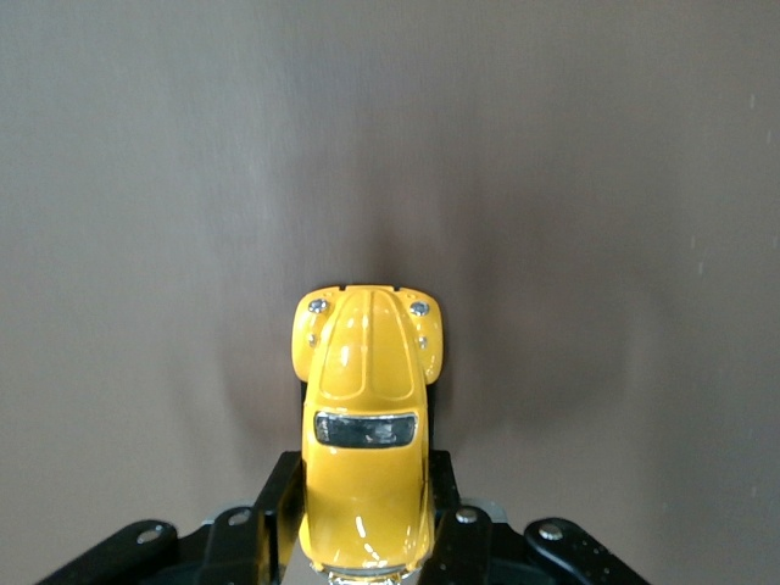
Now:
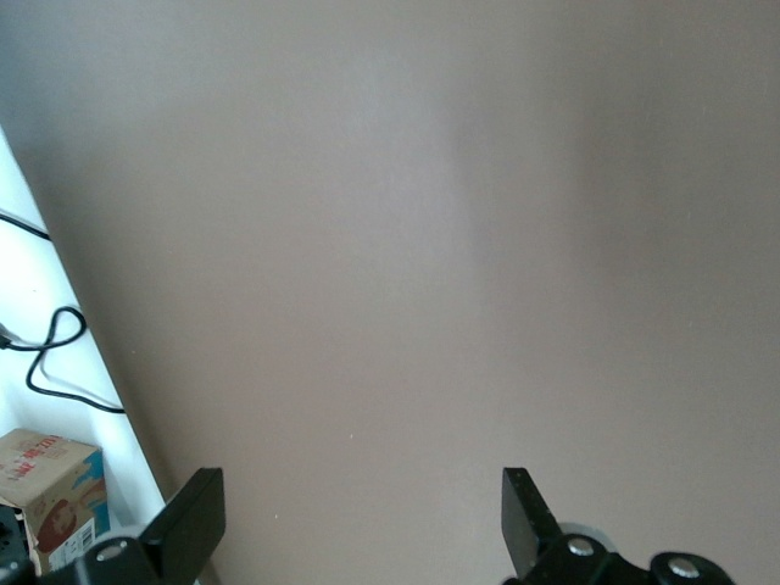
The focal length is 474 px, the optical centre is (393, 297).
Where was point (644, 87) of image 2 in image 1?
[709, 182]
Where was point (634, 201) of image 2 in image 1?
[656, 443]
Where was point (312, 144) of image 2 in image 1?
out of view
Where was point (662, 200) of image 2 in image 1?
[716, 445]
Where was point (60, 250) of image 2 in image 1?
out of view
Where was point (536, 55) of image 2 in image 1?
[457, 54]
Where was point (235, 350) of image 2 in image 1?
out of view
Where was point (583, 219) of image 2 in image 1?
[538, 475]
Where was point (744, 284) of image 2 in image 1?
out of view
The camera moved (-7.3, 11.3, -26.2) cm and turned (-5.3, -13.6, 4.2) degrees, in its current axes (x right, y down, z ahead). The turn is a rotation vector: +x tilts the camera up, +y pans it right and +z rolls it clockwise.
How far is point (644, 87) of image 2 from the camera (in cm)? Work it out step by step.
In image 1: (709, 182)
Lens distortion: small
With the camera's turn undone = (709, 182) rotated by (5.3, 13.6, -4.2) degrees = (908, 67)
Parallax in x = 908 − 644 = 264 px
Pixels from centre = 908 − 393 = 515 px
Depth = (focal length × move right − pixels from centre × move ahead) ÷ parallax = (474 × (-7.3) − 515 × (-26.2)) ÷ 264 = (-3460.2 − (-13493)) ÷ 264 = 10032.8 ÷ 264 = 38.0 cm
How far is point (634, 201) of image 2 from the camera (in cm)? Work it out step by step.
In image 1: (656, 443)
Lens distortion: small
With the camera's turn undone = (656, 443) rotated by (5.3, 13.6, -4.2) degrees = (830, 391)
Parallax in x = 830 − 634 = 196 px
Pixels from centre = 830 − 393 = 437 px
Depth = (focal length × move right − pixels from centre × move ahead) ÷ parallax = (474 × (-7.3) − 437 × (-26.2)) ÷ 196 = (-3460.2 − (-11449.4)) ÷ 196 = 7989.2 ÷ 196 = 40.8 cm
